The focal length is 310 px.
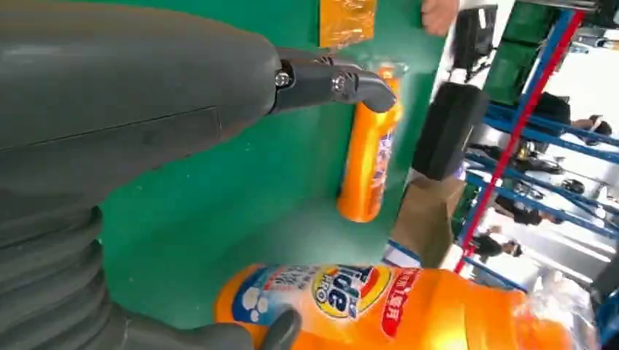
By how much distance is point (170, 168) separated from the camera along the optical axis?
32.8 cm

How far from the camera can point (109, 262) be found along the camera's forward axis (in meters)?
0.320

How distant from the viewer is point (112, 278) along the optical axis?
1.080 feet

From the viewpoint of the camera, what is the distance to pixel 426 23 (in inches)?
22.90
